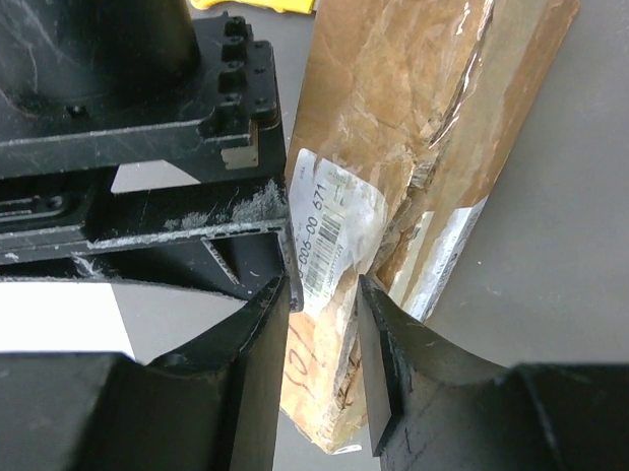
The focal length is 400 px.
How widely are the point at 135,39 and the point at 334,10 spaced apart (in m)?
0.081

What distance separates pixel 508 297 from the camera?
0.199 metres

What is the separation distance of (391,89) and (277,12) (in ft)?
0.558

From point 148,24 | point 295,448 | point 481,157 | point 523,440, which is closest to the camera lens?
point 523,440

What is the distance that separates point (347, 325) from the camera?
179mm

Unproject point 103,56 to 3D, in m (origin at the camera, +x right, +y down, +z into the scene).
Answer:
(-0.049, -0.042, 0.092)

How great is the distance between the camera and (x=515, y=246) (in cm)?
19.2

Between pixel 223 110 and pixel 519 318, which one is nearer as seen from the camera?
pixel 223 110

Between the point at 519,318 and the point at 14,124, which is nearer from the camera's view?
the point at 14,124

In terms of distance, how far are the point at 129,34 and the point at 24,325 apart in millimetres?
618

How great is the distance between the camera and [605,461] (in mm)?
28

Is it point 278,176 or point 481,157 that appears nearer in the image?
point 278,176

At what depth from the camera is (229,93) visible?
0.106 metres

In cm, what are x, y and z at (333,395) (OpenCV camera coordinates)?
(1.0, 7.9, 19.6)

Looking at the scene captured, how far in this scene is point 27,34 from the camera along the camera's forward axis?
0.086 meters

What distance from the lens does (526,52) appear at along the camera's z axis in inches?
5.23

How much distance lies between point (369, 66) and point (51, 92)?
99 millimetres

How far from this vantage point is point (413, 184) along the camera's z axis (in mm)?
138

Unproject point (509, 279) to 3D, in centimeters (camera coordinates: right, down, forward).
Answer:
(9.8, 2.2, 19.7)

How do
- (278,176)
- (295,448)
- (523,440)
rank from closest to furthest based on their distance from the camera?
1. (523,440)
2. (278,176)
3. (295,448)

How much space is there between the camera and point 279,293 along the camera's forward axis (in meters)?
0.124

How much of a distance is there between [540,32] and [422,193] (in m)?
0.067

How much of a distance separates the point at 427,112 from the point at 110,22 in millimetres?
93
